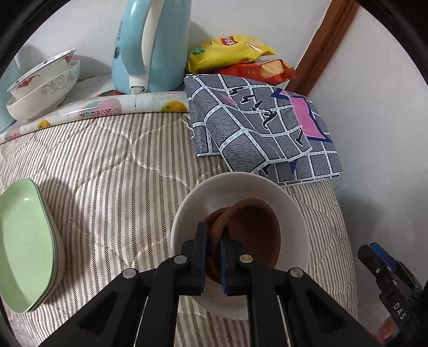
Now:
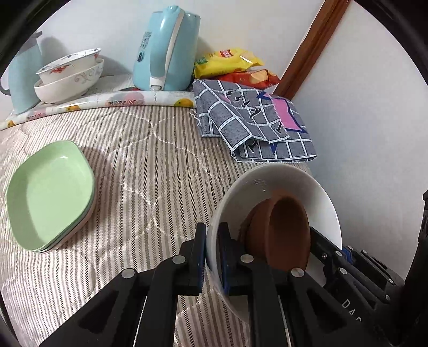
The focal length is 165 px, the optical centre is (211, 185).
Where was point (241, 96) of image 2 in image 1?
[250, 95]
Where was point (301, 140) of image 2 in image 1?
[325, 152]
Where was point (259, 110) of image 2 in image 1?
[274, 113]
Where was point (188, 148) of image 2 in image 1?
[177, 175]
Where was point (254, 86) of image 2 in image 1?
[267, 81]
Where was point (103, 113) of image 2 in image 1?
[75, 129]
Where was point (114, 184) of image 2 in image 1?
[83, 234]
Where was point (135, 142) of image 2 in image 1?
[107, 170]
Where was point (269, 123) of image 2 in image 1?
[287, 132]
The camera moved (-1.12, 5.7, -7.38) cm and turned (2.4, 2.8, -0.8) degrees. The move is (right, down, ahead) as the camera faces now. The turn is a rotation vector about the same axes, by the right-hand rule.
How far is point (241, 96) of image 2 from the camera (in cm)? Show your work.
Match in image 1: (250, 95)
Lens distortion: too large to triangulate
Depth ≈ 29.8 cm
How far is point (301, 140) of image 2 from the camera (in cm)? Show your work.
Match in image 1: (325, 152)
Lens distortion: too large to triangulate
Depth ≈ 32.3 cm
